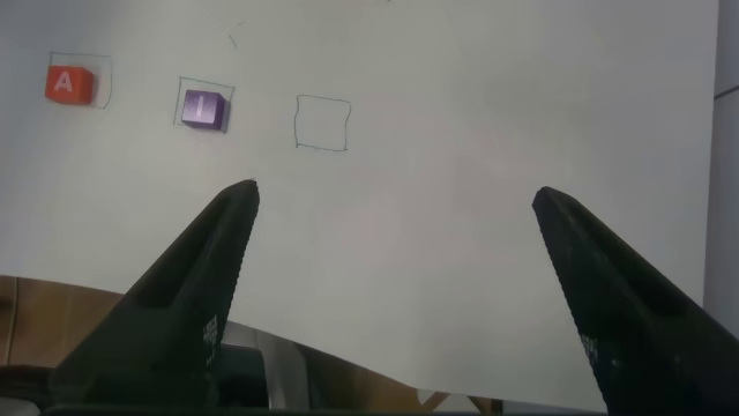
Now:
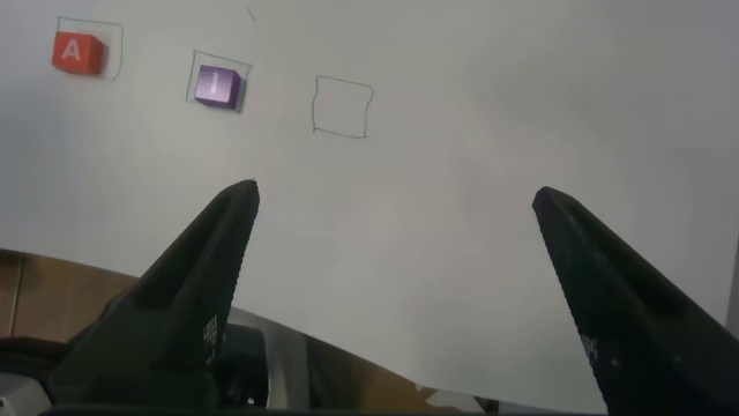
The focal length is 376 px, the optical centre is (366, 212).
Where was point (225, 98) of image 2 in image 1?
[211, 120]
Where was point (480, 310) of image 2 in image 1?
[467, 310]
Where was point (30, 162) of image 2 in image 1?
[25, 190]
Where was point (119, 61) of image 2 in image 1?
[109, 90]
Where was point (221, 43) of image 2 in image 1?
[205, 68]
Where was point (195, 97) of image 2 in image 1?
[182, 120]
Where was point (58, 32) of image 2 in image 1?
[50, 66]
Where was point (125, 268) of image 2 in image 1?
[119, 288]
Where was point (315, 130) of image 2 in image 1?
[298, 145]
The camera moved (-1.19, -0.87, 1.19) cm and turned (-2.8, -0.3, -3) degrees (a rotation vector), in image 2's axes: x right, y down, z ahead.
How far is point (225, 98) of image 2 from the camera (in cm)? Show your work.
In image 1: (211, 120)
Lens distortion: small
Without the rotation = (211, 120) rotated by (2.8, 0.3, 3) degrees = (217, 92)
Parallax in x = 217 − 225 = -8 px, too small to triangulate
Estimated depth ≈ 31.1 cm
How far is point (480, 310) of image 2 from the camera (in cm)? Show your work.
In image 1: (467, 310)
Lens distortion: small
Without the rotation = (467, 310) rotated by (2.8, 0.3, 3) degrees = (463, 296)
Parallax in x = 463 − 480 = -17 px
Pixels from centre = 463 − 366 = 97 px
Depth = (focal length × move right − pixels from centre × move ahead) / parallax = (376 × (-1.19) − 97 × 1.19) / (-17) = (-447.44 − 115.43) / (-17) = -562.87 / (-17) = 33.1 cm
